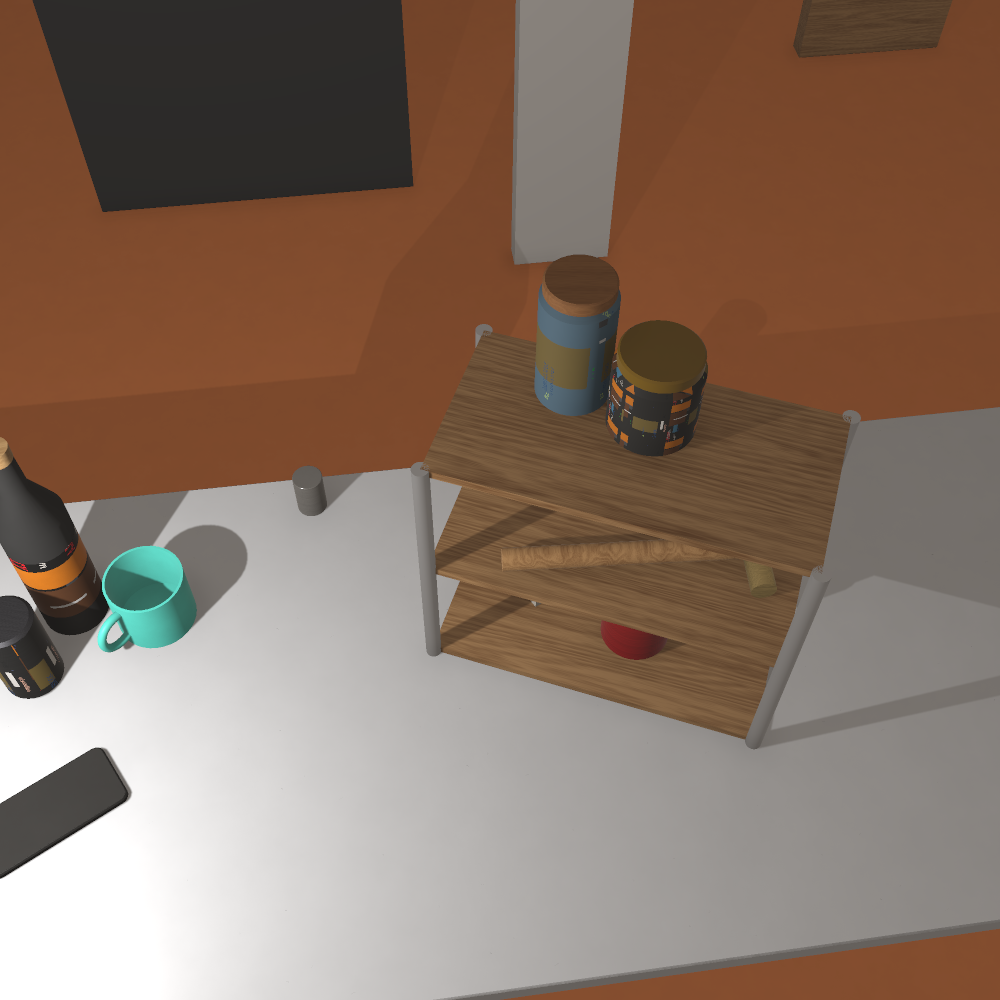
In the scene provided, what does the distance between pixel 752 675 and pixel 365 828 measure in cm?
46.6

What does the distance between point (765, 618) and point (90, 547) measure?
0.821 metres

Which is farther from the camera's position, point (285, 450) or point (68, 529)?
point (285, 450)

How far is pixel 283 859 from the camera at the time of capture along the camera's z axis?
1.238 m

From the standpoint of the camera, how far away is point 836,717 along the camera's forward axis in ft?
4.394

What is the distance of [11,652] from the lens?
49.71 inches

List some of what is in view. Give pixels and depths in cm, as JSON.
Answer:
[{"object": "mug", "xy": [144, 590], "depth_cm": 142.9}, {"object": "jar", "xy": [576, 334], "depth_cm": 105.7}]

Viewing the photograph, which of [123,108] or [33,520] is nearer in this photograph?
[33,520]

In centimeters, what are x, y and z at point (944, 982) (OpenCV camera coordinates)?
(75.2, 81.6, 201.1)

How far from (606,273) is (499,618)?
19.45 inches

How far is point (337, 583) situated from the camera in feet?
4.729

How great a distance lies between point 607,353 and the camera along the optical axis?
109.4 centimetres

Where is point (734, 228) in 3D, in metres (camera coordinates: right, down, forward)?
(0.621, -0.719, 3.150)

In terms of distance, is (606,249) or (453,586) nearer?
(453,586)

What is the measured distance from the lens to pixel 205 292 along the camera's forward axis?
9.817 feet

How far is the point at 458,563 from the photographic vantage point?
1249 mm

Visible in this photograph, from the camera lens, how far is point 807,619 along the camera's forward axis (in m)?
1.092

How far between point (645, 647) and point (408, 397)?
1542mm
